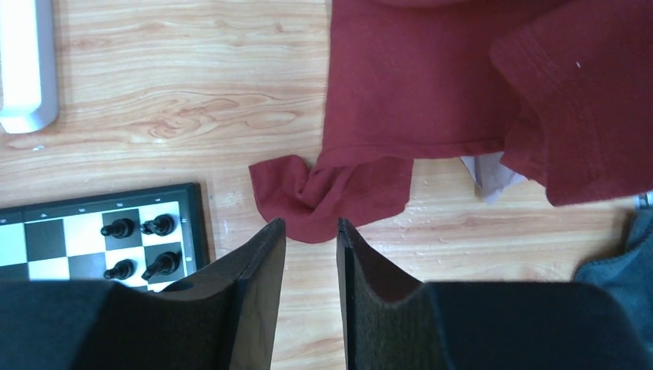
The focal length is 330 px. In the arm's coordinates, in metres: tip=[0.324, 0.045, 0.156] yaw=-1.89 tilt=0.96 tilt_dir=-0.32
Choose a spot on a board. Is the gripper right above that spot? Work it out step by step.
Board: pixel (55, 248)
Going straight down, the gripper lands at: (315, 221)
Error right in the image ≈ -0.213 m
Error up in the image ≈ -0.024 m
Image right, in the arm's axes = (cos(yaw), sin(yaw)) = (cos(-1.89), sin(-1.89)) = (-0.314, -0.949)
Image up, in the arm's axes = (-sin(yaw), cos(yaw)) = (0.949, -0.314)
Move = error right × image right + error up × image up = -0.213 × (-0.314, -0.949) + (-0.024) × (0.949, -0.314) = (0.044, 0.210) m
Goal = tip + move = (0.324, 0.045) + (0.044, 0.210) = (0.368, 0.255) m
Distance to move = √(0.044² + 0.210²) = 0.215 m
Lined up (within 0.02 m)? 0.215 ≥ 0.02, so no
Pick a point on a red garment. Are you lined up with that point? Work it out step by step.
Red garment: pixel (472, 77)
Going straight down, the gripper lands at: (315, 221)
Error right in the image ≈ 0.110 m
Error up in the image ≈ 0.102 m
Image right, in the arm's axes = (cos(yaw), sin(yaw)) = (cos(-1.89), sin(-1.89)) = (-0.314, -0.949)
Image up, in the arm's axes = (-sin(yaw), cos(yaw)) = (0.949, -0.314)
Move = error right × image right + error up × image up = 0.110 × (-0.314, -0.949) + 0.102 × (0.949, -0.314) = (0.062, -0.136) m
Goal = tip + move = (0.324, 0.045) + (0.062, -0.136) = (0.386, -0.091) m
Distance to move = √(0.062² + (-0.136)²) = 0.149 m
Lined up (within 0.02 m)? 0.149 ≥ 0.02, so no
